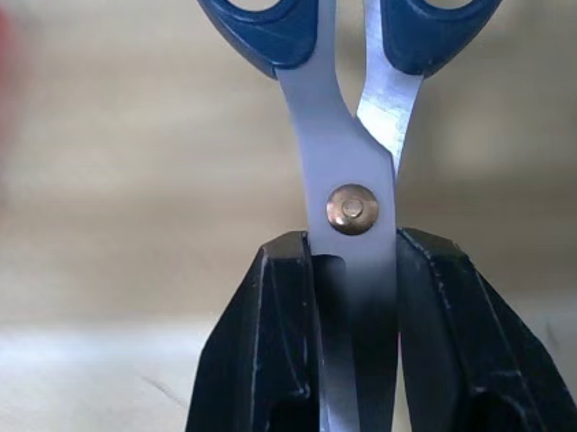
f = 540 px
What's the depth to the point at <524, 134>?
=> 6.3 inches.
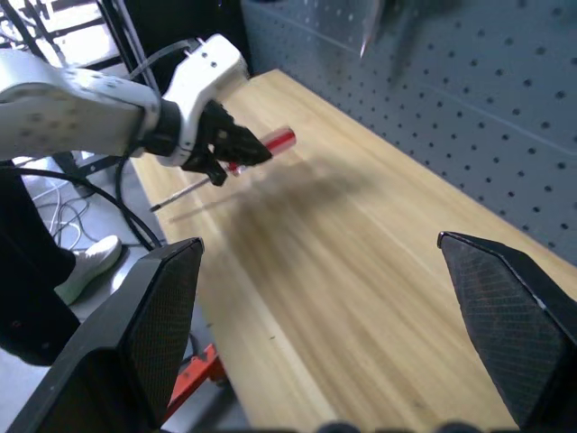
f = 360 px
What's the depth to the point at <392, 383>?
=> 10.1 inches.
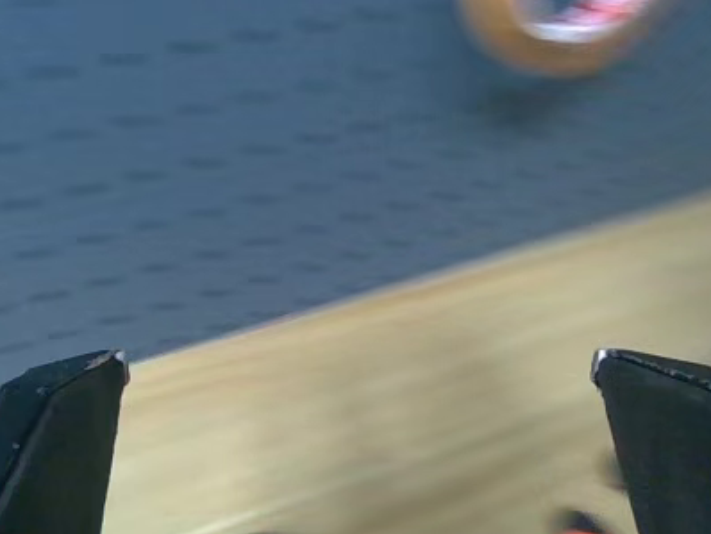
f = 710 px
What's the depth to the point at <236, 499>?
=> 11.1 inches.
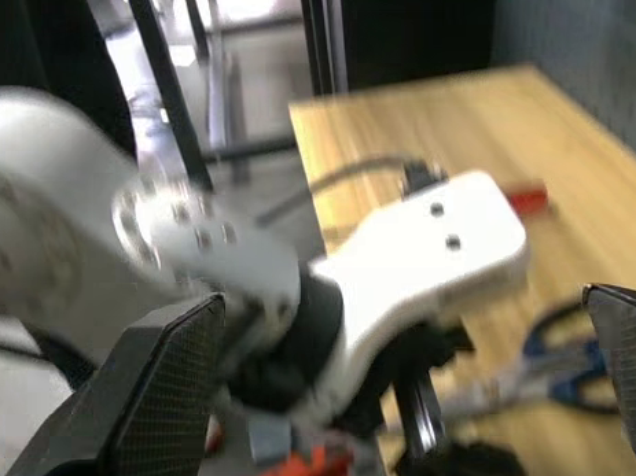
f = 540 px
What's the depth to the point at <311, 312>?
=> 7.6 inches.
